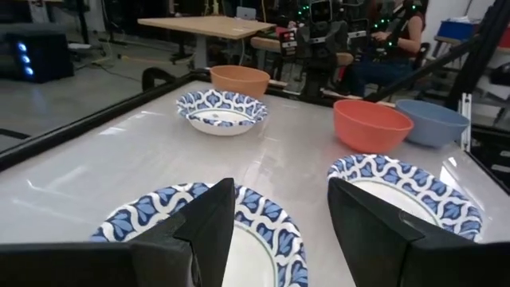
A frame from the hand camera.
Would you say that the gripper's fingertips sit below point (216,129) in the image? Yes.
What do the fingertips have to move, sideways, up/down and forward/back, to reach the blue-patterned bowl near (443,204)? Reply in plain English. To get to the blue-patterned bowl near (443,204): 10.9 in right, 6.4 in down and 9.6 in forward.
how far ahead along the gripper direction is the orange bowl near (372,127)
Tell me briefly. Estimated 14.9 in.
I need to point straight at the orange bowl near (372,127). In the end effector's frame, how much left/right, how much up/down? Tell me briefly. You'd move 8.2 in right and 3.1 in down.
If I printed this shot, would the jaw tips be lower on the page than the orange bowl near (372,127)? Yes.
